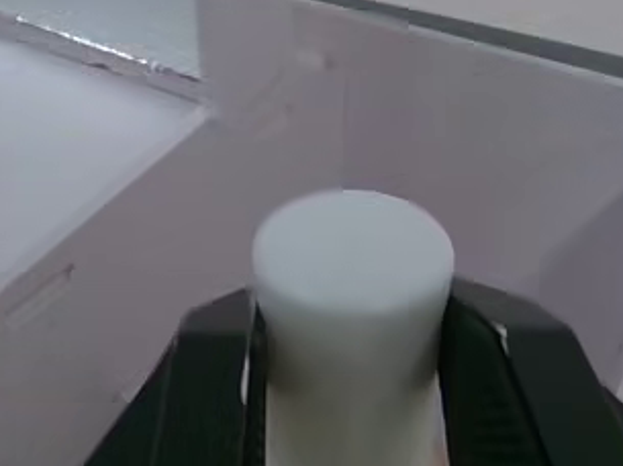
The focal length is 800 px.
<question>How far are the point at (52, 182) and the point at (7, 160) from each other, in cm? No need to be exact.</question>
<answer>2 cm</answer>
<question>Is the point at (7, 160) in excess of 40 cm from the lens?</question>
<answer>No</answer>
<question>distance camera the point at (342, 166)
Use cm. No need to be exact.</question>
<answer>26 cm</answer>
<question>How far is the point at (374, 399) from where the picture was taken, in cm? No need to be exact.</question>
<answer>9 cm</answer>
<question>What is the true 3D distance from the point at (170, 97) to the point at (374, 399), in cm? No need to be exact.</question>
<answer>14 cm</answer>
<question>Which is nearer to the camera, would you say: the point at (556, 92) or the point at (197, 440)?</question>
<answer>The point at (197, 440)</answer>
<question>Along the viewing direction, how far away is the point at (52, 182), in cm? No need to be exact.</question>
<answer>19 cm</answer>
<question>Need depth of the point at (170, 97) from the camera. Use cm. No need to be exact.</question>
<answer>22 cm</answer>
